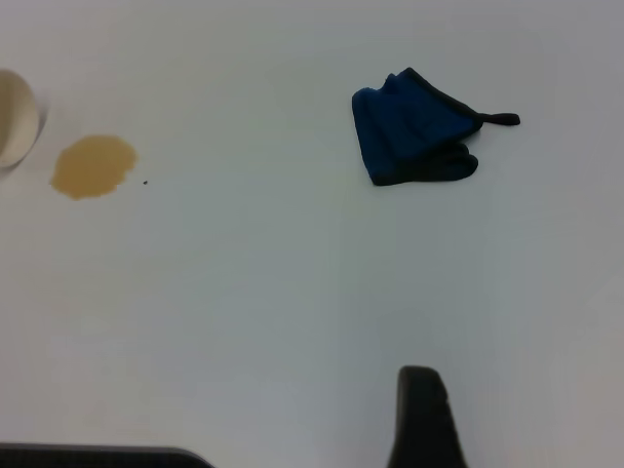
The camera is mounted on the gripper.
The surface at (255, 135) is at a depth of 0.627m.
The camera is separated from the surface at (205, 177) by 0.599m.
Depth comparison of the surface at (194, 180) and the surface at (4, 414): the farther is the surface at (194, 180).
